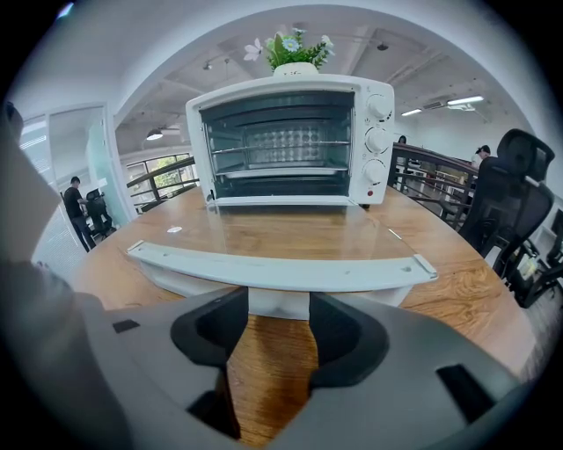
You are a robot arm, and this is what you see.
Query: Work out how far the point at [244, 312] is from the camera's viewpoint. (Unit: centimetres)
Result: roughly 8.4 centimetres
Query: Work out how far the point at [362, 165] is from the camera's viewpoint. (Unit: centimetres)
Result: roughly 22.2 centimetres
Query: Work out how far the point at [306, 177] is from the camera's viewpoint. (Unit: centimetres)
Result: roughly 27.8 centimetres
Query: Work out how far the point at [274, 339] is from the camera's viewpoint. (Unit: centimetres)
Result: roughly 10.4 centimetres
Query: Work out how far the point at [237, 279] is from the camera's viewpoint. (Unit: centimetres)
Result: roughly 8.9 centimetres
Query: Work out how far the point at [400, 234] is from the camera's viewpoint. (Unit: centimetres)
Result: roughly 20.2 centimetres
